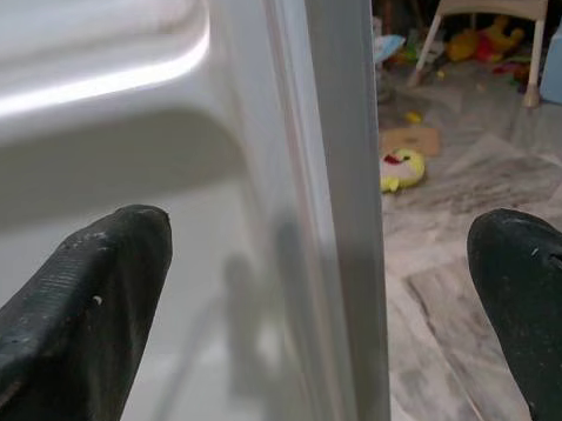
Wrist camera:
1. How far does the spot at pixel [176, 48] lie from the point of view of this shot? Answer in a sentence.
From the viewpoint of this photo, the spot at pixel [176, 48] is 0.142 m away.
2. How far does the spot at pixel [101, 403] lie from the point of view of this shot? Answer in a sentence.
From the viewpoint of this photo, the spot at pixel [101, 403] is 0.070 m away.
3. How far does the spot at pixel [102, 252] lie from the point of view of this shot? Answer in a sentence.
From the viewpoint of this photo, the spot at pixel [102, 252] is 0.072 m away.
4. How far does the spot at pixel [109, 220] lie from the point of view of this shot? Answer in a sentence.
From the viewpoint of this photo, the spot at pixel [109, 220] is 0.086 m away.
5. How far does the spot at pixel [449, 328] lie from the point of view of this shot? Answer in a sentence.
From the viewpoint of this photo, the spot at pixel [449, 328] is 1.008 m away.
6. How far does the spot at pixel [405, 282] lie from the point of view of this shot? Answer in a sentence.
From the viewpoint of this photo, the spot at pixel [405, 282] is 1.092 m away.
